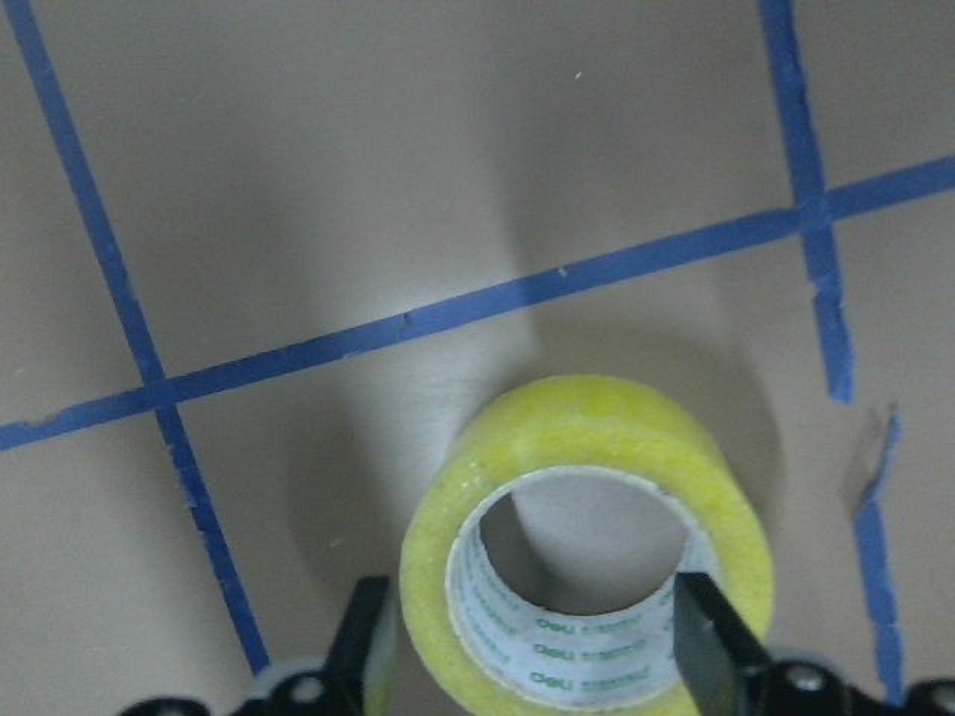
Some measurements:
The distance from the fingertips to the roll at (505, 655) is 8 centimetres.
